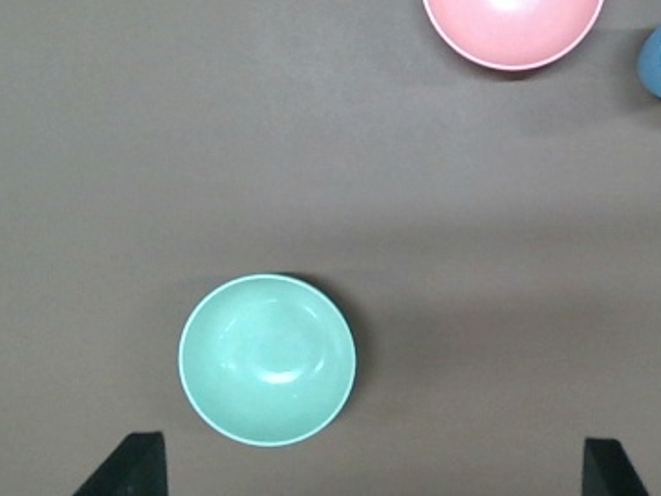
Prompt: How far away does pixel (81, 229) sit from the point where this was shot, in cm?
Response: I'd say 62.6 cm.

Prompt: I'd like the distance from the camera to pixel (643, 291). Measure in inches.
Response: Pixel (643, 291) sits about 22.2 in away.

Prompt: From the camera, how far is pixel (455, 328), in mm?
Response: Looks like 593 mm.

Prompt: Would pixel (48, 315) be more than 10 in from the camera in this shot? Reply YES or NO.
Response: YES

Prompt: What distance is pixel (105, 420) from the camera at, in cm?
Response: Maybe 65.1 cm.

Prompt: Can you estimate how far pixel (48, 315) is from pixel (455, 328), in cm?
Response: ~34.5 cm

